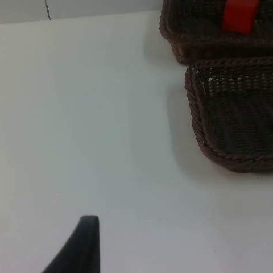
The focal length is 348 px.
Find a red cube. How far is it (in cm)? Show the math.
Location: (238, 13)
Opposite edges: (224, 12), (255, 18)
Apparent size = √((255 - 224)² + (18 - 12)²) = 32 px
True size ≈ 5.3 cm
Distance = focal length × true size / apparent size = 348 × 5.3 / 32 = 57.6 cm
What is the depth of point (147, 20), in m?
0.720
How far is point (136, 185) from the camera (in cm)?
46.6
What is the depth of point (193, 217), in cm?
43.1
